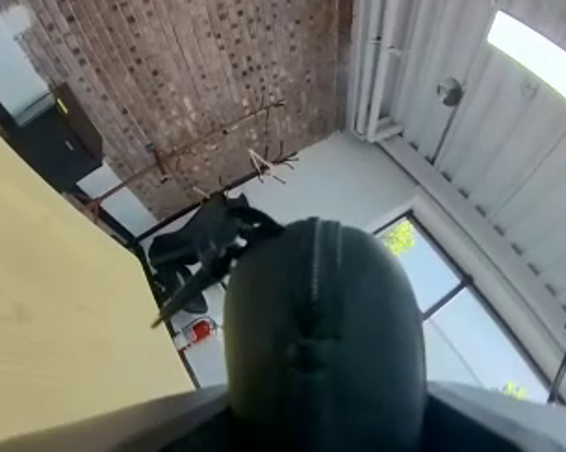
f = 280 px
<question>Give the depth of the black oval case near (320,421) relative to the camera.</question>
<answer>0.07 m</answer>
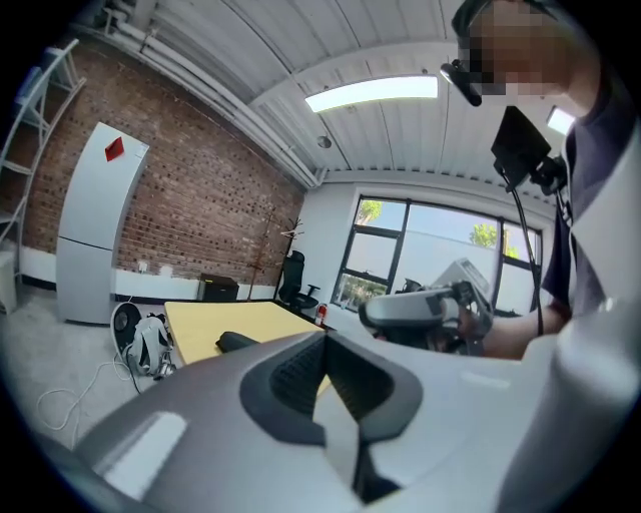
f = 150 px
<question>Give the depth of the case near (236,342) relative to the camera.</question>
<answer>0.33 m</answer>
